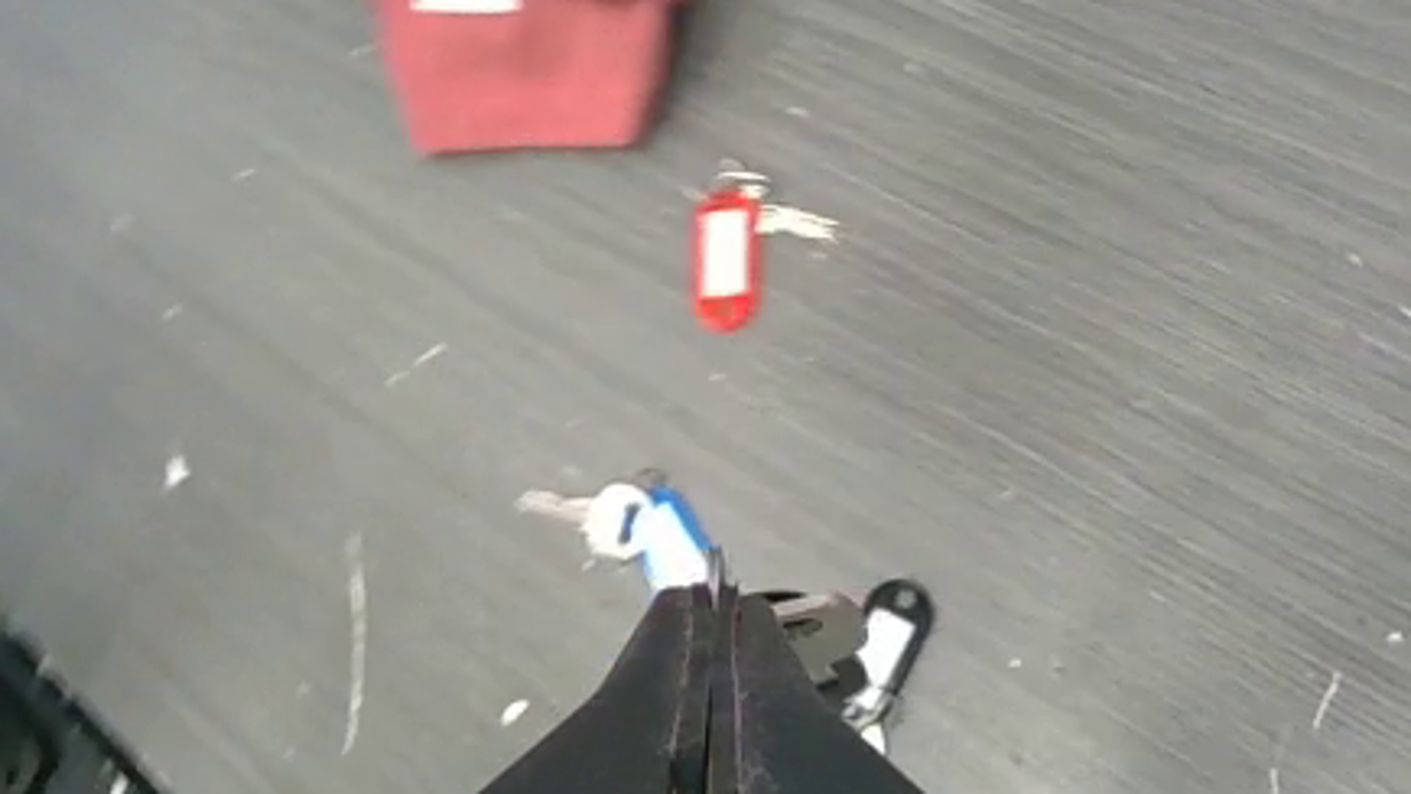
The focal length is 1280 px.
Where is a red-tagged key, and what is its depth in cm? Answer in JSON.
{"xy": [729, 248], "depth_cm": 43.7}
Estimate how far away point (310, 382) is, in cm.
50.2
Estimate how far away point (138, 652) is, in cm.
51.2
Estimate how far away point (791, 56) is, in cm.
44.5
